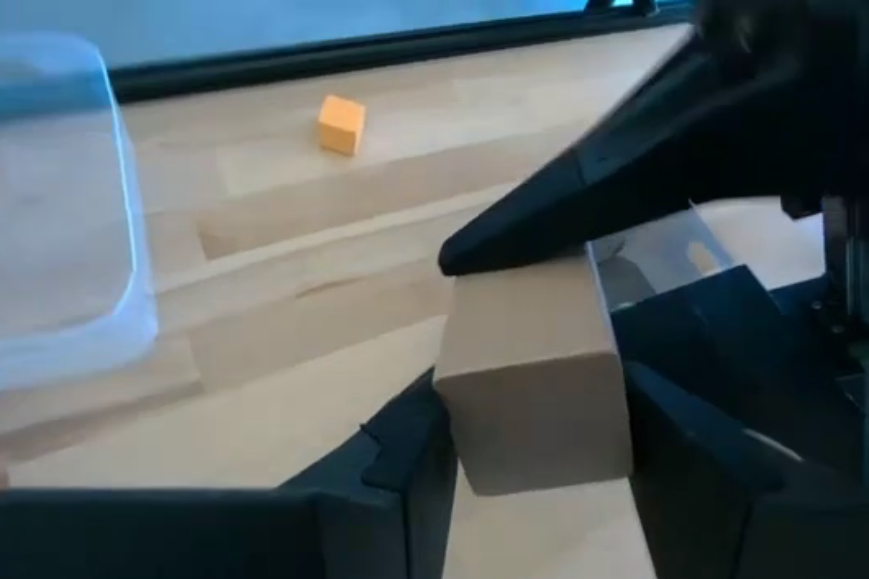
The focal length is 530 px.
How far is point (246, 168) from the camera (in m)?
0.412
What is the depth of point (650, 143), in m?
0.113
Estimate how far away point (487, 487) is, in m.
0.103
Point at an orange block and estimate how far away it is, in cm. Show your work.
Location: (341, 115)
Edge pixels: (334, 150), (346, 99)
Span in the image = sqrt((346 - 334)^2 + (150 - 99)^2) = 52 px
True span ≈ 4.2 cm
Depth = focal length * true span / span in the image = 530 * 4.2 / 52 = 42.8 cm
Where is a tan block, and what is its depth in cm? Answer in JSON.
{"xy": [528, 366], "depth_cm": 9.4}
